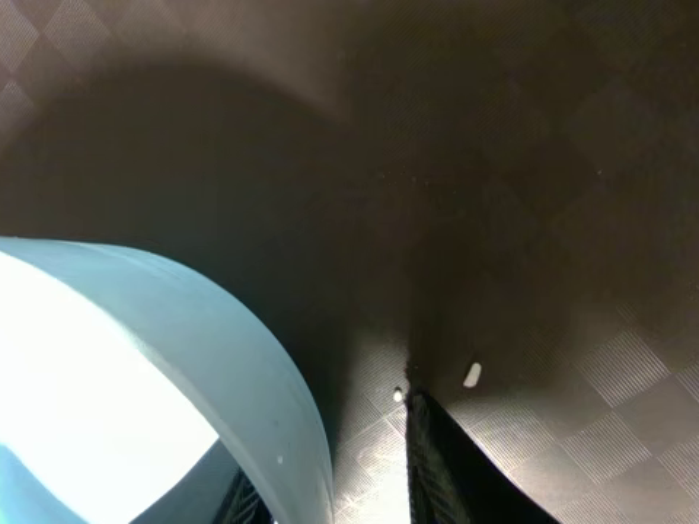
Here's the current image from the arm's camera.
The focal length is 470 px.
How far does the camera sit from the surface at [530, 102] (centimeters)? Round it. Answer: 8
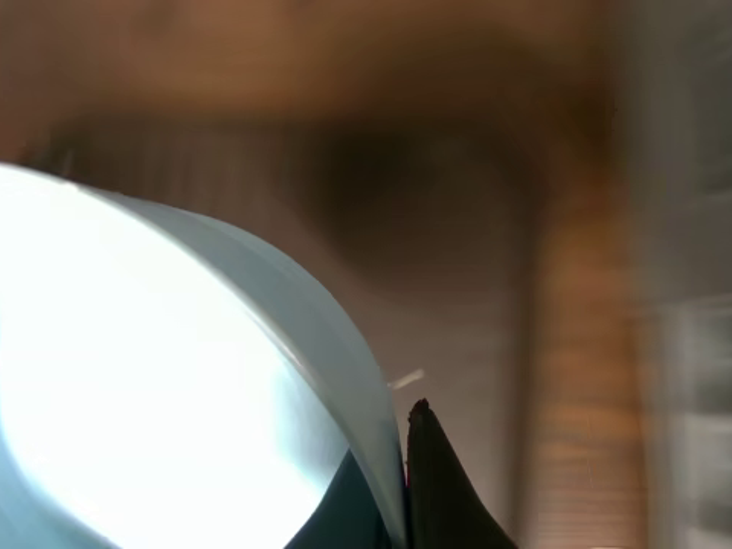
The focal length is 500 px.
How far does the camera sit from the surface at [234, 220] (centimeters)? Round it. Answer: 28
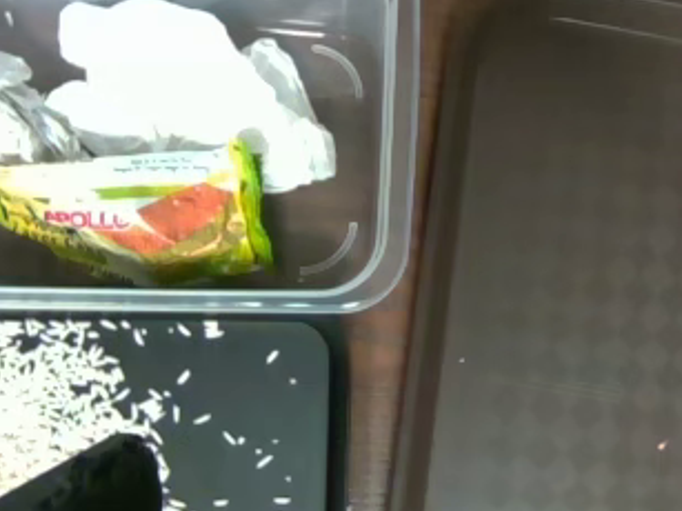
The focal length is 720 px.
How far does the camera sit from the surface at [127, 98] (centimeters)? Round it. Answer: 30
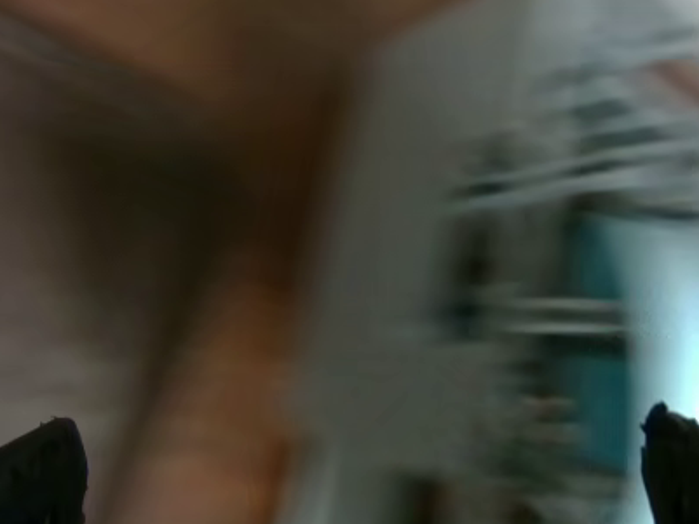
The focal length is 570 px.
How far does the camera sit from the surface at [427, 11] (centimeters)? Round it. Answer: 26
